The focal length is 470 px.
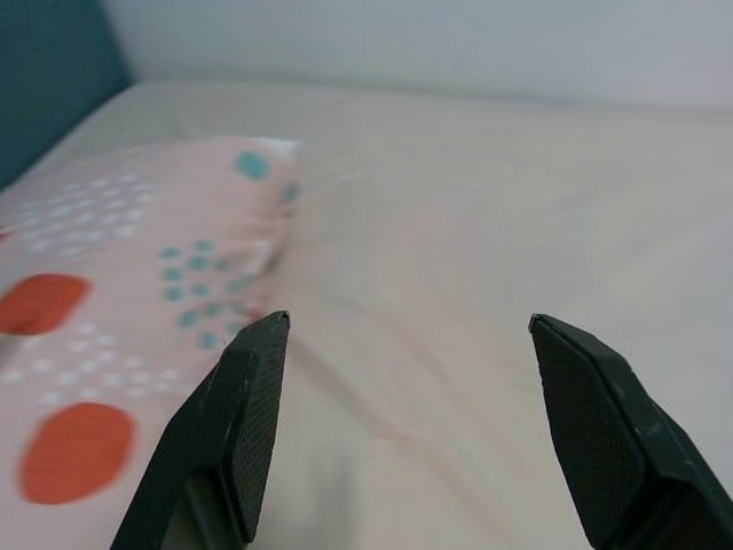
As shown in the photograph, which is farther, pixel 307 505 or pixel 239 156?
pixel 239 156

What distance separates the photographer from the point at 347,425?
1.353 ft

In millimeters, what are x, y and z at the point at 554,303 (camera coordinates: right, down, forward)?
(201, 34, 502)

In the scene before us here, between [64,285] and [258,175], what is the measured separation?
22.5cm

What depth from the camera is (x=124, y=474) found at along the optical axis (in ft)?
0.907

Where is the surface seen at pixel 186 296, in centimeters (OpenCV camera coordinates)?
(-14.1, 1.9, 36.6)

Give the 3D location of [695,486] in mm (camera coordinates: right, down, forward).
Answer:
(44, 29, 63)

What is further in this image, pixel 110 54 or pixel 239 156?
pixel 110 54

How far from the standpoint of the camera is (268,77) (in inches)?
34.78

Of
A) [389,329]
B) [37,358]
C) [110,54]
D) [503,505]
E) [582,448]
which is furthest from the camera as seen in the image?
[110,54]

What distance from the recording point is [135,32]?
34.42 inches

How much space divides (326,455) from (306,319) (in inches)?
5.76

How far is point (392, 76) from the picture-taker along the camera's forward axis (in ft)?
2.785

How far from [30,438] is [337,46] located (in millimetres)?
763

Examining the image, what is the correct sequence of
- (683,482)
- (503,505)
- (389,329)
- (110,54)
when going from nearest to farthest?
(683,482)
(503,505)
(389,329)
(110,54)

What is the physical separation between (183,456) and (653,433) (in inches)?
2.73

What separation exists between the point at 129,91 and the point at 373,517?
869 mm

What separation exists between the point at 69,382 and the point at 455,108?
0.725m

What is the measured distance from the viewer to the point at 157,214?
403mm

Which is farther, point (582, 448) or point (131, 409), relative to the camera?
point (131, 409)

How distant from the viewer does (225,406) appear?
7.5 cm

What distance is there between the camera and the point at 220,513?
72mm

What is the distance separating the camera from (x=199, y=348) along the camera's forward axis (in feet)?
1.168
